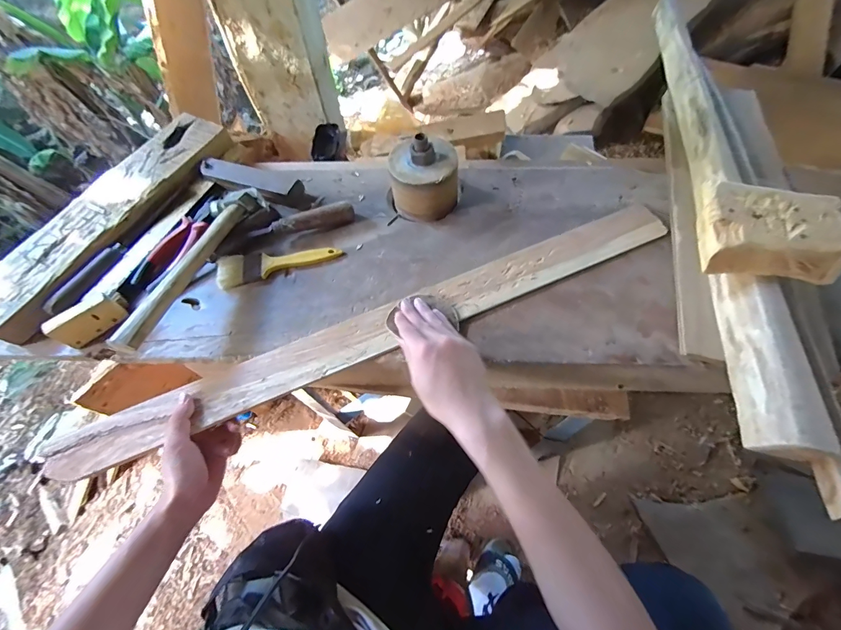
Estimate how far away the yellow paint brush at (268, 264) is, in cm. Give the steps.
Edge pixels: (217, 284), (342, 250)
Physical size across the line of sight: about 19.3 cm
Size in pixels = sqrt((342 - 217)^2 + (284 - 250)^2) = 130 px
Focal length: about 370 px
Distance from the camera = focal length * physical size / size in pixels = 370 * 19.3 / 130 = 54.9 cm
